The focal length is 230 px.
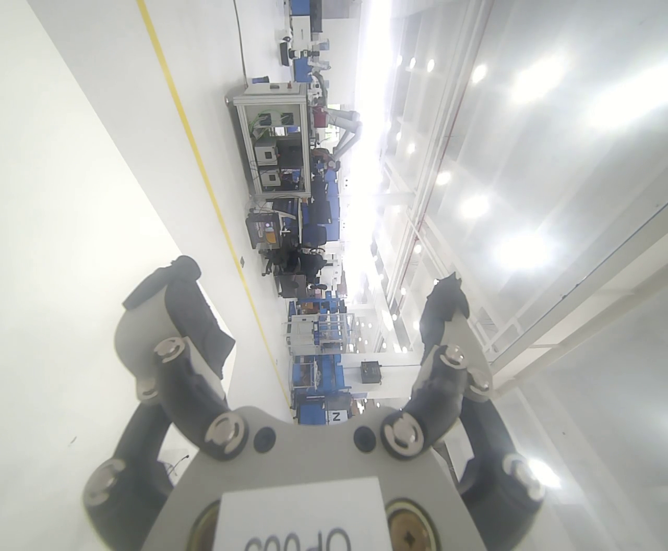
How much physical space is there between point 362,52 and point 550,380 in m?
7.771

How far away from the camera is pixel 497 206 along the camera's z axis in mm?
4136

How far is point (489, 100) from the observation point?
4.005 meters

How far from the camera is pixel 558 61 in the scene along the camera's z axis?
296.4cm

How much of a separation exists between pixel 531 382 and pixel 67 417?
608.4 cm

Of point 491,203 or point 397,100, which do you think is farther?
point 397,100

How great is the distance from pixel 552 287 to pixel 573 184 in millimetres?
1439

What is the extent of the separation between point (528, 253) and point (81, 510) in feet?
16.547

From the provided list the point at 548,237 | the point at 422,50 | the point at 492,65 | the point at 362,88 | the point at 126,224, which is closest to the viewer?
the point at 126,224

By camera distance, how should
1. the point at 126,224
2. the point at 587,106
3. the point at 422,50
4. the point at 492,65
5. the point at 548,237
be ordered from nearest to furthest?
the point at 126,224 → the point at 587,106 → the point at 548,237 → the point at 492,65 → the point at 422,50

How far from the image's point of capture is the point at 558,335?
11.906 feet

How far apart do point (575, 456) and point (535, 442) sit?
2.056 feet

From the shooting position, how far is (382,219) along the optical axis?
6.914m

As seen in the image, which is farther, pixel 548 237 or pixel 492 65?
pixel 492 65

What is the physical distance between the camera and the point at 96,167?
0.353m

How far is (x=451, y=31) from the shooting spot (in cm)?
450.6

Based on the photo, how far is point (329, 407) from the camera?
5935 millimetres

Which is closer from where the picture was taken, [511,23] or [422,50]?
[511,23]

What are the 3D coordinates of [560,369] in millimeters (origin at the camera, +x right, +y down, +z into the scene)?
(3916, 1566, 3803)

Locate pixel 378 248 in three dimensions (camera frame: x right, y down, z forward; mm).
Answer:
(1728, -784, 7058)

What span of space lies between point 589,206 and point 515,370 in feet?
10.505

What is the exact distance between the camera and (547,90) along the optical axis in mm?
3134

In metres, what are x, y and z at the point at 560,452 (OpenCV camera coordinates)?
(3.870, 2.895, 3.764)
